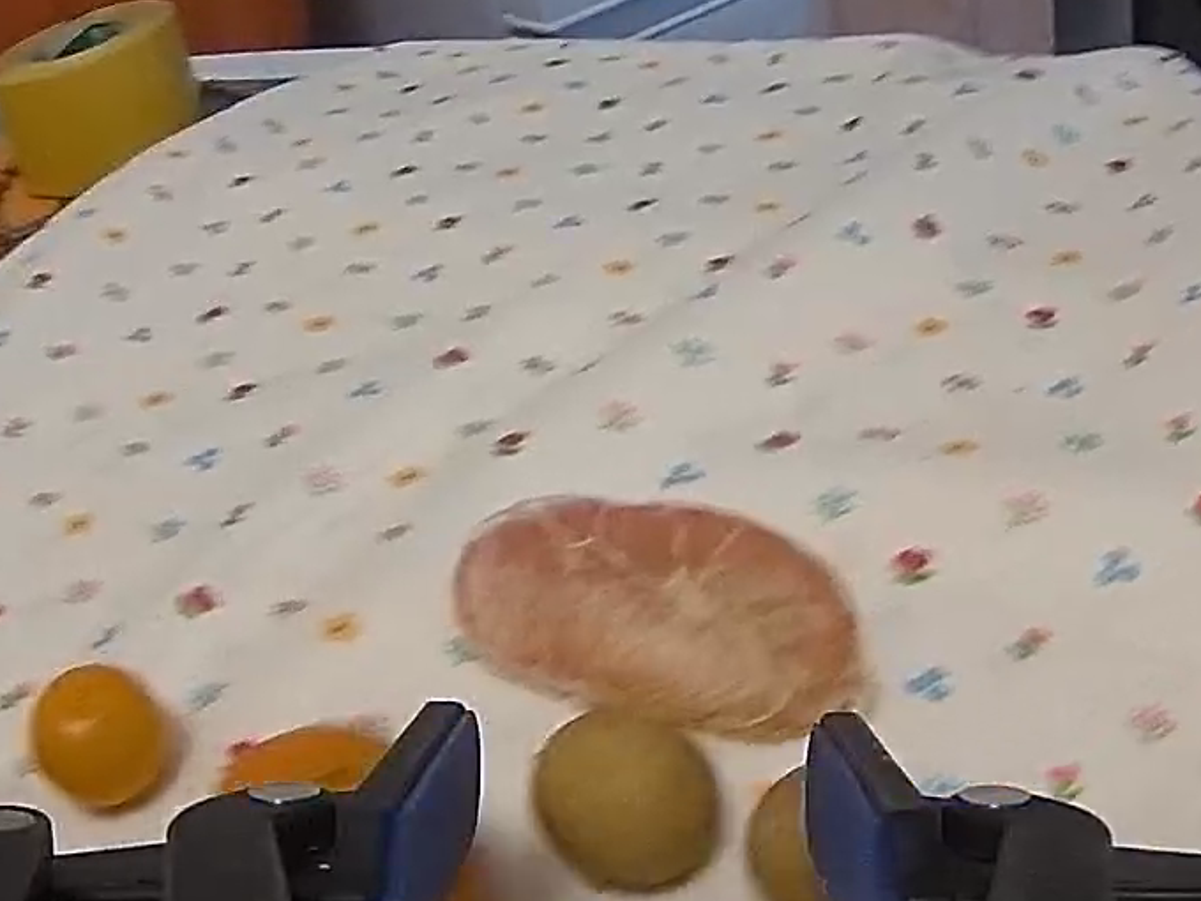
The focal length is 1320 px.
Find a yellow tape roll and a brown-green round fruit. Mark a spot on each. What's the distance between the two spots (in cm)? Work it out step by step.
Yellow tape roll: at (87, 112), depth ~ 44.3 cm
Brown-green round fruit: at (626, 797), depth ~ 18.3 cm
Offset in the image plane ~ 26.1 cm
Depth offset = 44.3 - 18.3 = 26.0 cm
Straight-line distance = sqrt(offset in the image plane**2 + depth offset**2) = sqrt(26.1**2 + 26.0**2) = 36.8 cm
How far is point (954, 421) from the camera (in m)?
0.268
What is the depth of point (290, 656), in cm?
23.9
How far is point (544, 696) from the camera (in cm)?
22.4
